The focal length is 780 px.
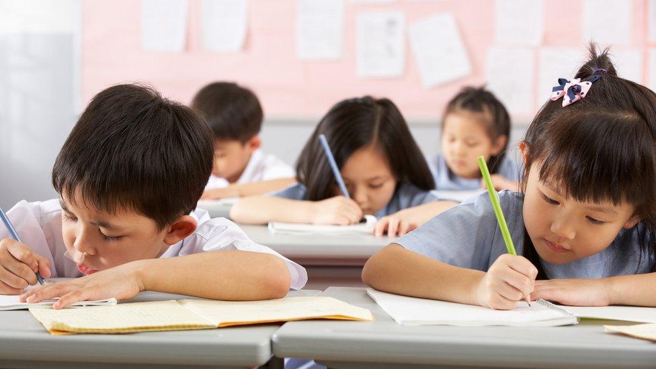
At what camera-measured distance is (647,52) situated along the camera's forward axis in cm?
403

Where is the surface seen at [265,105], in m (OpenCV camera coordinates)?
(-0.33, -0.41, 4.11)

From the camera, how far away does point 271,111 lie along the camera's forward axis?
4.11m

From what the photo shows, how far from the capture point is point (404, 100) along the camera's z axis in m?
4.07

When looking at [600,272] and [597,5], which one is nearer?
[600,272]

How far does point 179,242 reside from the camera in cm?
132

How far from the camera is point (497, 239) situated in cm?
129

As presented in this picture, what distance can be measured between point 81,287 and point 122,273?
58mm

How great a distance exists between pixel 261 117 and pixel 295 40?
1.01 metres

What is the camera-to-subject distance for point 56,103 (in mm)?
4188

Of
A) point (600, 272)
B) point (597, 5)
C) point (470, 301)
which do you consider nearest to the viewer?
point (470, 301)

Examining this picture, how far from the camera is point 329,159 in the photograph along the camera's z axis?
219 cm

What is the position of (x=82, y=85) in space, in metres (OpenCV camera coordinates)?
(-1.31, -0.53, 4.17)

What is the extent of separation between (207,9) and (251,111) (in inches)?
49.9

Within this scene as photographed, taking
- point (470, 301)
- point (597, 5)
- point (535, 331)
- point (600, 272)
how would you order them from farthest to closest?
point (597, 5), point (600, 272), point (470, 301), point (535, 331)

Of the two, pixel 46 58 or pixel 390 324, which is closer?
pixel 390 324

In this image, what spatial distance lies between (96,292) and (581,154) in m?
0.69

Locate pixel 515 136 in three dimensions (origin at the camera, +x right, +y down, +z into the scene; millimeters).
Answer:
(984, -250, 4090)

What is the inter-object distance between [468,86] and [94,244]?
309cm

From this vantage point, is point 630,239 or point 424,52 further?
point 424,52

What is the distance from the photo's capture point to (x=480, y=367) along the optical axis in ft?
2.75

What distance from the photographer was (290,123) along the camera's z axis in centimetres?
411

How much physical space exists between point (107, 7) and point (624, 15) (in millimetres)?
2707
